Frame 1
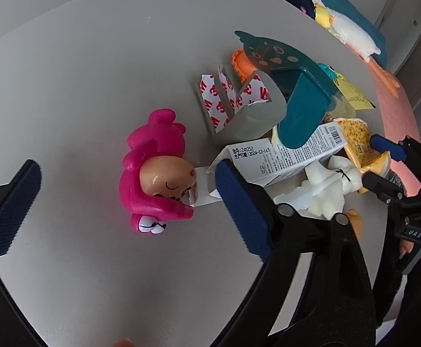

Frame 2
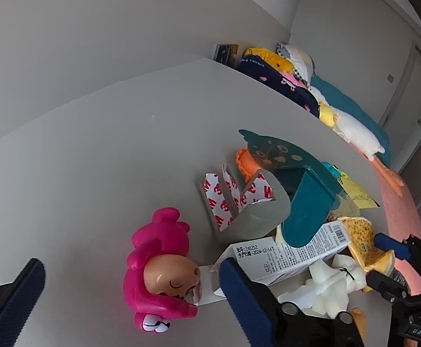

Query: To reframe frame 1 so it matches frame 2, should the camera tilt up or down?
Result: up
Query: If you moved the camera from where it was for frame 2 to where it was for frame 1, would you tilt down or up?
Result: down
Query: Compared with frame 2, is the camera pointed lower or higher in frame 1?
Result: lower
